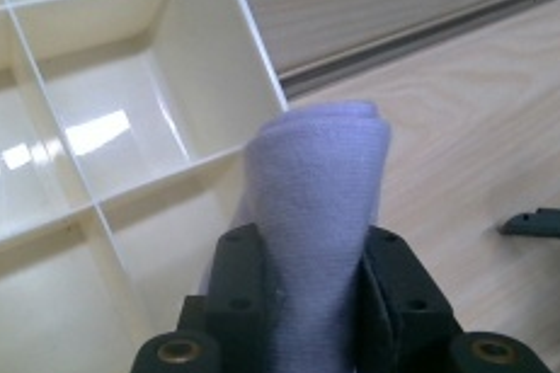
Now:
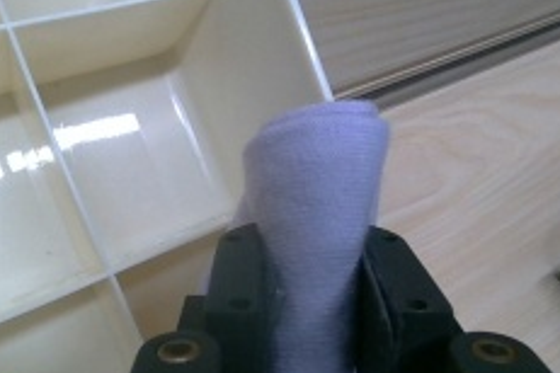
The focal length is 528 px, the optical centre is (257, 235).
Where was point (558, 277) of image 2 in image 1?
[498, 230]
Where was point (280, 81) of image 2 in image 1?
[229, 48]
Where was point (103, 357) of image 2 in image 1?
[93, 291]
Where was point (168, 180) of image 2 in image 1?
[145, 143]
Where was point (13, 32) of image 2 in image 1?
[13, 12]
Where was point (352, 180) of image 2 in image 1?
moved
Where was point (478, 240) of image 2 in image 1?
[424, 198]
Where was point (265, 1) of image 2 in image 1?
out of view
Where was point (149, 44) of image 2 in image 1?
[125, 27]
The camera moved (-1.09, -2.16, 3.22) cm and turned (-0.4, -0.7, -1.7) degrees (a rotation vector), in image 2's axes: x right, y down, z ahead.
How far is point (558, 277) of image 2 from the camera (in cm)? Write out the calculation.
In image 1: (498, 230)
Lens distortion: small
With the camera's turn undone = (498, 230) rotated by (0.4, 0.7, 1.7) degrees = (506, 234)
Disparity in x = 506 - 558 = -52 px
Pixels from centre = 506 - 257 = 249 px
Depth = (focal length · move right - pixels from centre · move ahead) / disparity = (528 · (-1.09) - 249 · 3.22) / (-52) = (-575.52 - 801.78) / (-52) = -1377.3 / (-52) = 26.5 cm
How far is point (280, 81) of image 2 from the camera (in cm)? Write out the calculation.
In image 1: (229, 48)
Lens distortion: small
With the camera's turn undone = (229, 48) rotated by (0.4, 0.7, 1.7) degrees = (241, 43)
Disparity in x = 241 - 280 = -39 px
Pixels from centre = 241 - 257 = -16 px
Depth = (focal length · move right - pixels from centre · move ahead) / disparity = (528 · (-1.09) - (-16) · 3.22) / (-39) = (-575.52 - (-51.52)) / (-39) = -524 / (-39) = 13.4 cm
